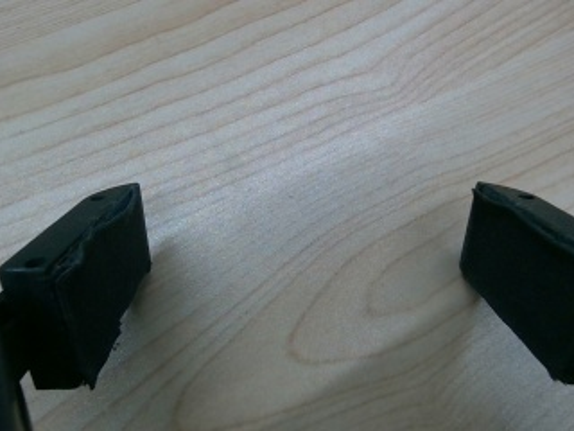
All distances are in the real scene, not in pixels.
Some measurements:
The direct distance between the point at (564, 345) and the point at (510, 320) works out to 0.013 m.
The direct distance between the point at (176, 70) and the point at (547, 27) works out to 0.133 m.
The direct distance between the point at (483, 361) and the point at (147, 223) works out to 0.092 m.
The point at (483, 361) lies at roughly 0.094 m from the camera.
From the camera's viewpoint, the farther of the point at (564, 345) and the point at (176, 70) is the point at (176, 70).
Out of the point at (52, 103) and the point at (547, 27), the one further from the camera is the point at (547, 27).
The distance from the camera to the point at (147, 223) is 0.105 m.
